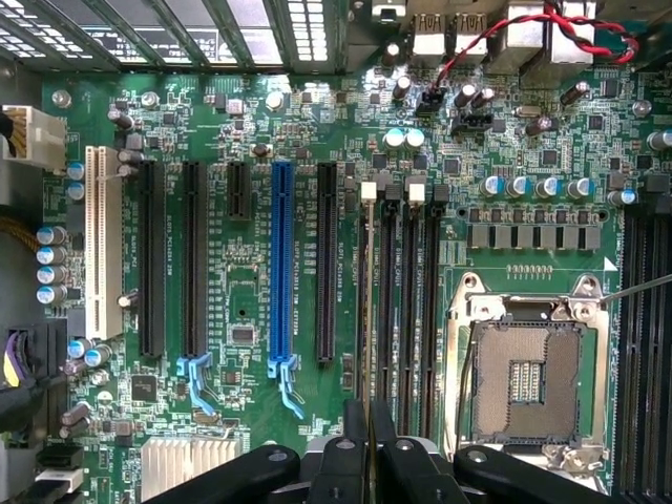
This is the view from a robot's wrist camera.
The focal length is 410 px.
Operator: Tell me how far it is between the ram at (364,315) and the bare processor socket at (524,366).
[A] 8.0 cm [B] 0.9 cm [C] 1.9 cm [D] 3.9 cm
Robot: [A] 8.0 cm
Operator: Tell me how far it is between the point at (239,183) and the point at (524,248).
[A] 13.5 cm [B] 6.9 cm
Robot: [A] 13.5 cm
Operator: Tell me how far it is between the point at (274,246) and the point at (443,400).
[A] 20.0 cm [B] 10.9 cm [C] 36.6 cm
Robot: [B] 10.9 cm
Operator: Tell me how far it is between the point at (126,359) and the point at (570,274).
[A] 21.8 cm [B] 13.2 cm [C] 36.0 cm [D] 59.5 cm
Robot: [A] 21.8 cm
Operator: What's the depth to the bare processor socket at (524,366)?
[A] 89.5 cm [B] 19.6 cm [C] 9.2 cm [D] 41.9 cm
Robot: [B] 19.6 cm
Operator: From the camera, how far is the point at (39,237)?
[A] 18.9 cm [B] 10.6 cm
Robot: [A] 18.9 cm
